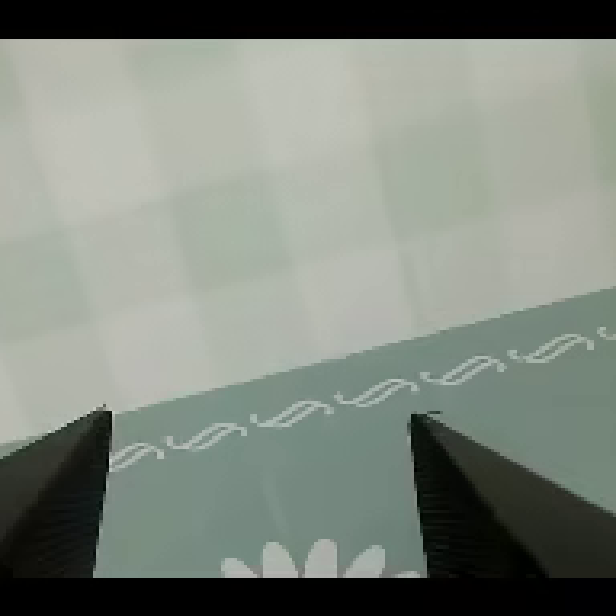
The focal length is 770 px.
what's the real distance the point at (184, 152) to the point at (418, 393)
Use a full sentence.
The 3D distance between the point at (184, 152) and the point at (418, 393) comes to 12.8 centimetres.
Compute the depth of the point at (184, 152) in camera coordinates. Use a full sentence.
The camera sees the point at (184, 152) at a depth of 27.7 centimetres.
How far back from the lens is the point at (380, 332)? Use a full sentence.
The point at (380, 332) sits 29.7 centimetres from the camera.
What's the depth of the point at (171, 312) in this frame? Use a full sentence.
The point at (171, 312) appears at a camera distance of 29.0 centimetres.
What's the range from the camera to the point at (418, 393)? Use a full sentence.
The estimated depth of the point at (418, 393) from the camera is 30.3 centimetres.
How far is it from the point at (380, 332) over to the point at (171, 312)? Use a full sentence.
The direct distance between the point at (380, 332) and the point at (171, 312) works out to 8.0 centimetres.
Estimate depth: the point at (502, 197). Use a full sentence.
Along the camera's viewing axis, the point at (502, 197) is 28.8 centimetres out.
Determine whether the point at (65, 155) is positioned at a distance of less than 20 centimetres from the camera. (yes/no)
no
